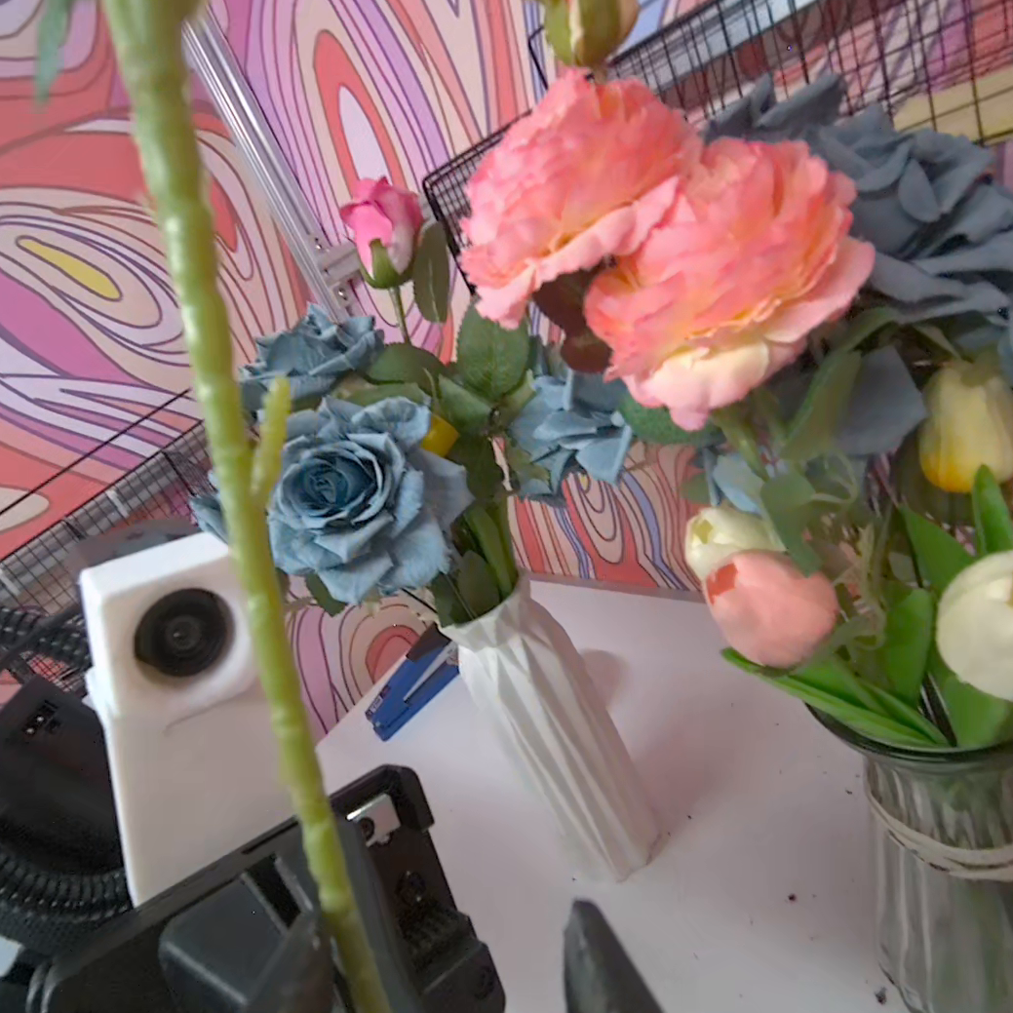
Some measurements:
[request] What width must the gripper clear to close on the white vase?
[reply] About 7.4 centimetres
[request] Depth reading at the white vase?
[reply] About 42.7 centimetres
